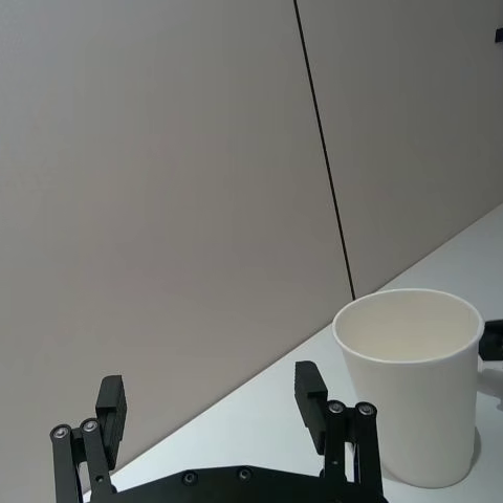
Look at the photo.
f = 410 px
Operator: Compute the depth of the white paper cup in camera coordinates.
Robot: 299 millimeters
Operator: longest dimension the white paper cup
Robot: 128 millimeters
